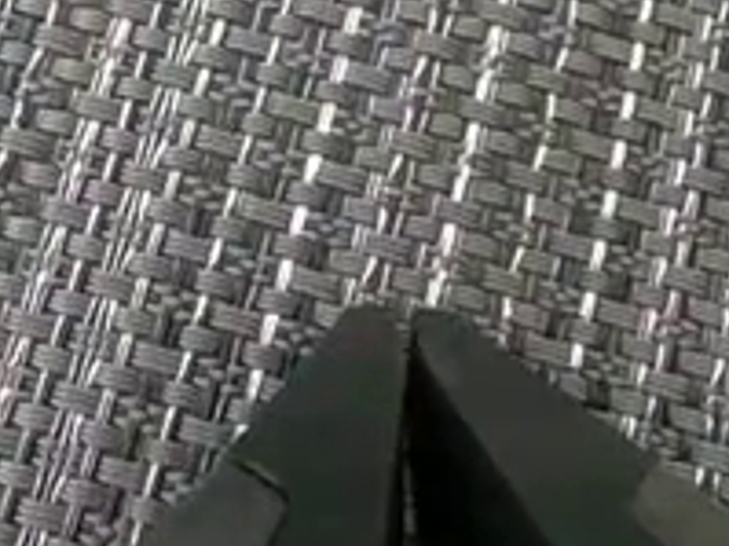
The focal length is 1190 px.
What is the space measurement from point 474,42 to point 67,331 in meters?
0.05

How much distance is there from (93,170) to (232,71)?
0.02m

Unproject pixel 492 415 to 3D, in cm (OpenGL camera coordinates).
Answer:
(0.9, -1.0, -8.4)

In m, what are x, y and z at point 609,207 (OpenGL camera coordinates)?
(0.024, 0.007, -0.118)

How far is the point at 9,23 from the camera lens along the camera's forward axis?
109 millimetres

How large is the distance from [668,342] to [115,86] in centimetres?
5.8

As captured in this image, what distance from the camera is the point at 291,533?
2.61 inches

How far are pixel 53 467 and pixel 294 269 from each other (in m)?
0.03

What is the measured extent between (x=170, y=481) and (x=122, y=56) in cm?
3.9

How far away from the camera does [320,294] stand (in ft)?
0.36

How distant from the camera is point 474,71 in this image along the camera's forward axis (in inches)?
4.59

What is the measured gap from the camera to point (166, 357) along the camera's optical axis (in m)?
0.11

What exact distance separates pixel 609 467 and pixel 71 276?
5.4 centimetres

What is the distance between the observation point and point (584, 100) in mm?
119

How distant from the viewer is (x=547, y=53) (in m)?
0.12

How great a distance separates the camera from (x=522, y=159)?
4.59 inches

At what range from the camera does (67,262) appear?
107 millimetres

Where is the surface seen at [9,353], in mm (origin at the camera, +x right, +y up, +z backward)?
(-32, -7, -106)
